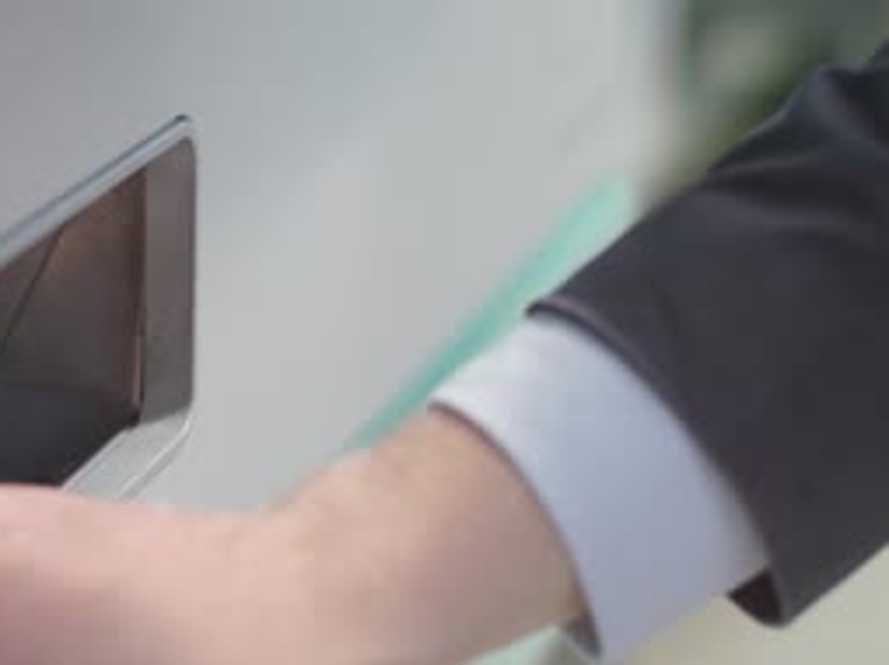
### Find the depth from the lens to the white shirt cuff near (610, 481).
The range from the camera to the white shirt cuff near (610, 481) is 88.8 cm.

